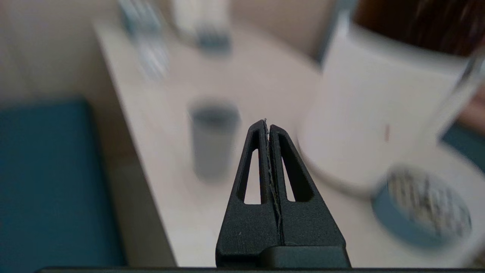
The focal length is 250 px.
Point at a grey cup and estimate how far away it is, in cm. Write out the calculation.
Position in the image: (214, 116)
Opposite edges: (214, 103), (218, 178)
Apparent size = sqrt((218 - 214)^2 + (178 - 103)^2) = 75 px
Actual size: about 12.5 cm
Distance from the camera = focal length * actual size / apparent size = 250 * 12.5 / 75 = 41.7 cm
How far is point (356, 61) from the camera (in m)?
0.328
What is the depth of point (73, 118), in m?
0.963
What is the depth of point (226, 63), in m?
0.827
